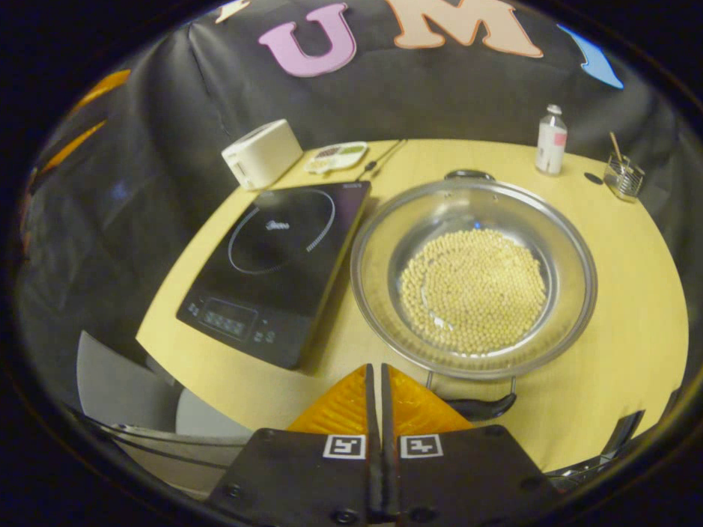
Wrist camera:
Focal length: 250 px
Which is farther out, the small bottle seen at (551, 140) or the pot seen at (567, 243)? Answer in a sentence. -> The small bottle is further.
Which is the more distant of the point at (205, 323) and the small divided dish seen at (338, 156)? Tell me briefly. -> The small divided dish seen at (338, 156), I'd say.
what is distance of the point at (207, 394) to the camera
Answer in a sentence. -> It's 26.6 centimetres away.
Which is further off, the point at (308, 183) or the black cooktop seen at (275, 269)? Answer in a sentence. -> My answer is the point at (308, 183).
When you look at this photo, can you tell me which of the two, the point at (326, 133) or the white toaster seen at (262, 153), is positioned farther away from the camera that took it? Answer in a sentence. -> The more distant is the point at (326, 133).
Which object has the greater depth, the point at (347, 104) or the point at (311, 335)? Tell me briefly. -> Probably the point at (347, 104).
